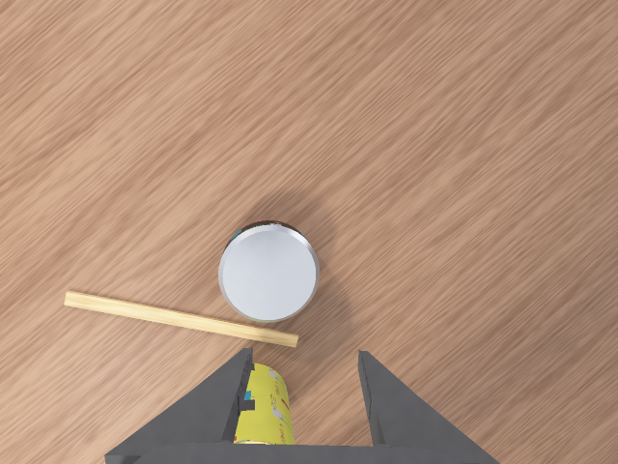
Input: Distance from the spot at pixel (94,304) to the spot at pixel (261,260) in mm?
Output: approx. 153 mm
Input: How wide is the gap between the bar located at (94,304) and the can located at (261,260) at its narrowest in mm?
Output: approx. 18 mm
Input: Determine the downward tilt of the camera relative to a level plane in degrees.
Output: approx. 77 degrees
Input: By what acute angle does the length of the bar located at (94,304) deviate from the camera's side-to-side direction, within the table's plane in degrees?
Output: approx. 15 degrees
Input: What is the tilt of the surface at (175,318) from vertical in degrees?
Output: approx. 89 degrees
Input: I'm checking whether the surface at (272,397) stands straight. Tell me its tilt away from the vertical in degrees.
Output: approx. 0 degrees
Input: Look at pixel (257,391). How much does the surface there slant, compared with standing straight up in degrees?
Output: approx. 0 degrees
